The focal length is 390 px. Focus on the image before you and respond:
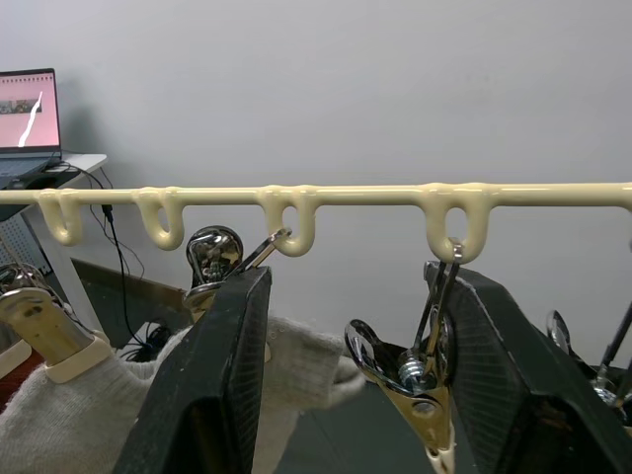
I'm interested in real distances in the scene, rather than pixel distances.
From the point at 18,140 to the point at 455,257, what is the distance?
126.4 cm

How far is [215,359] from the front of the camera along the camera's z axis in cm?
6.4

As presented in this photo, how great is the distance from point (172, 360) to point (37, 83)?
122.4cm

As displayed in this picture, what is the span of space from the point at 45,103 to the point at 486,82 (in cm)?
104.8

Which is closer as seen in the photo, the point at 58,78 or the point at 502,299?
the point at 502,299

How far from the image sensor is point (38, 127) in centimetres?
100.0

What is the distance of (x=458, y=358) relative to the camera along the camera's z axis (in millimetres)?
83

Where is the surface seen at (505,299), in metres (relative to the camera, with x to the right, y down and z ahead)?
(0.037, 0.013, 0.076)

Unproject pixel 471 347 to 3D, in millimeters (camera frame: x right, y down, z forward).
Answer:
(31, 22, 77)

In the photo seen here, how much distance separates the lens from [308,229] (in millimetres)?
110

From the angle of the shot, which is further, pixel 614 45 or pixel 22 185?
pixel 22 185

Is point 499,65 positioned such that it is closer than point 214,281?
No

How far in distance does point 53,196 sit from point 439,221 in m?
0.12

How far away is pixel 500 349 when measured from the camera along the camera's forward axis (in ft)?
0.22

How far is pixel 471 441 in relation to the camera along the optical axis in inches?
2.94

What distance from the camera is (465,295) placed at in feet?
0.27

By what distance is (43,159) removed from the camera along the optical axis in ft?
3.25

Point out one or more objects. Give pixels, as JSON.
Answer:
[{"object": "hanging metal clip", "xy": [421, 380]}]
